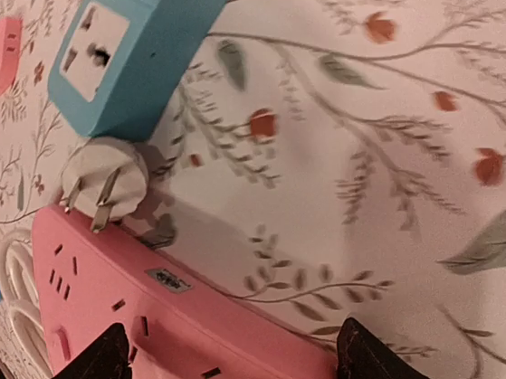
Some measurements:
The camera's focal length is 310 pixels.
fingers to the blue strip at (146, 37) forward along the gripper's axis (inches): 1.9
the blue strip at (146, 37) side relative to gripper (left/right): left
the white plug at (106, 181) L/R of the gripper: left
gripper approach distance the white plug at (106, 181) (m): 0.040
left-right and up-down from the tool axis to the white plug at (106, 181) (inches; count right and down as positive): -1.9, -1.5
